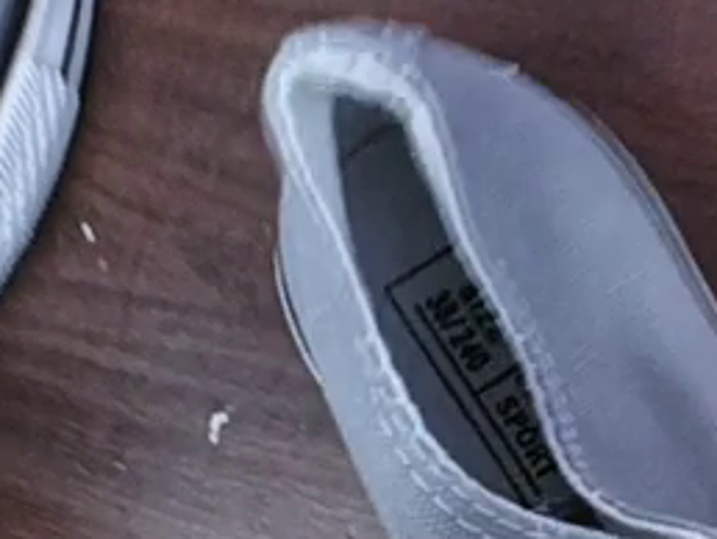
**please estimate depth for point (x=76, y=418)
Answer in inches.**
7.7 inches

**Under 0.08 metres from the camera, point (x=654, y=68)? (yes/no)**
No

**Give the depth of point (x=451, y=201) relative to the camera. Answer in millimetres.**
137 millimetres

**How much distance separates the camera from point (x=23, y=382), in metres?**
0.198 metres

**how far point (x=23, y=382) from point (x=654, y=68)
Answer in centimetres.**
14.8 centimetres

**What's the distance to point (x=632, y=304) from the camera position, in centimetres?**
15.5 centimetres

